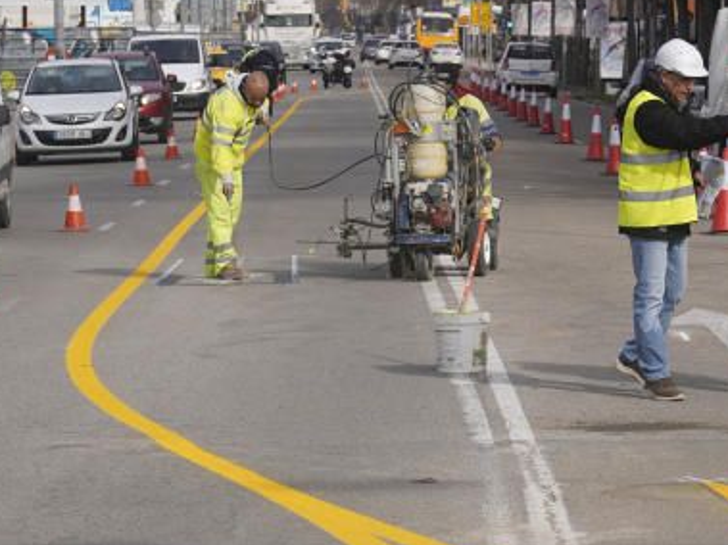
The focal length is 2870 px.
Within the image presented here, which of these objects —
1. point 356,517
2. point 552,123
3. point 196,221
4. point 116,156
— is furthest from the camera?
point 552,123

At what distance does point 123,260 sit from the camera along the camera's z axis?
2525cm

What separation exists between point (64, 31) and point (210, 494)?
61.8 metres

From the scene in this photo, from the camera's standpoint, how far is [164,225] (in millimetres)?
29858

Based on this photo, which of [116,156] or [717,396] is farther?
[116,156]

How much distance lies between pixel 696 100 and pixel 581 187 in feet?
11.4

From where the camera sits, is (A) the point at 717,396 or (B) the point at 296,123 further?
(B) the point at 296,123

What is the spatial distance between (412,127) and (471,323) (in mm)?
6293

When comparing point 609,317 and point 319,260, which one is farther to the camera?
point 319,260

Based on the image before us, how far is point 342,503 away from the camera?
452 inches

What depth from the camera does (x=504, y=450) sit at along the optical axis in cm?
1305

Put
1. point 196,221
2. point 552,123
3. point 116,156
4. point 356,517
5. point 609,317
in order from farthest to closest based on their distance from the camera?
point 552,123, point 116,156, point 196,221, point 609,317, point 356,517

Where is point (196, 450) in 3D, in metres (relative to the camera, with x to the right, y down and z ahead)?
(-0.77, 0.82, 13.24)

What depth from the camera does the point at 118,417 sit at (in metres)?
14.5

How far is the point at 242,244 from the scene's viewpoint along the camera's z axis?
2696cm

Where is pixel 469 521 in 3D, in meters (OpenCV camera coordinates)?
(0.40, 0.95, 10.98)

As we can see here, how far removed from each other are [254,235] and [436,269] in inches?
200

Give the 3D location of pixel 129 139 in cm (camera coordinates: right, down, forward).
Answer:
(-364, -207, 4470)

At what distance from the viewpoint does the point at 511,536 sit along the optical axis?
10601 mm

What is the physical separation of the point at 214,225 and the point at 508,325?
3952 millimetres

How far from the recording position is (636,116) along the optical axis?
48.6ft

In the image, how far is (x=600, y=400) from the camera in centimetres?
1491

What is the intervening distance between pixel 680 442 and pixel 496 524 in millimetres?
2650
